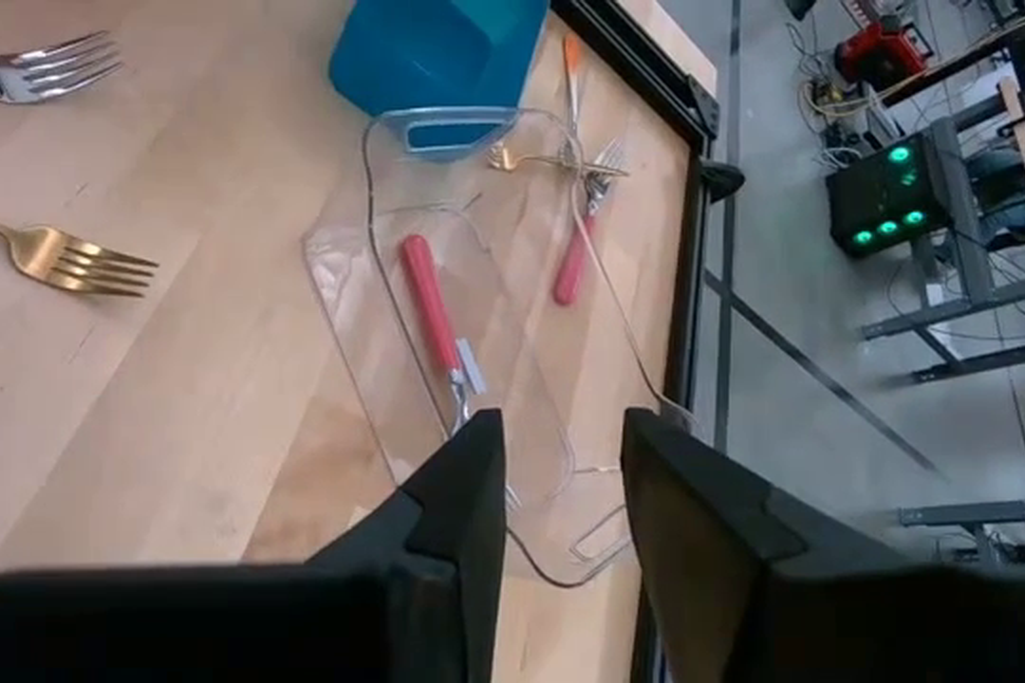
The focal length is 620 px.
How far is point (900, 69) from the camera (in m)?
3.930
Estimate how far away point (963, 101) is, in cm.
368.3
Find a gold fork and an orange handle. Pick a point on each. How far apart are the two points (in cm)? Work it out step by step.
Gold fork: at (59, 258), depth ≈ 29.0 cm
Orange handle: at (414, 247), depth ≈ 42.1 cm
Gap across the image ≈ 15.4 cm
Depth gap = 42.1 - 29.0 = 13.1 cm
Distance = √(gap across the image² + depth gap²) = √(15.4² + 13.1²) = 20.2 cm
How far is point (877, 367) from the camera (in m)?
3.219
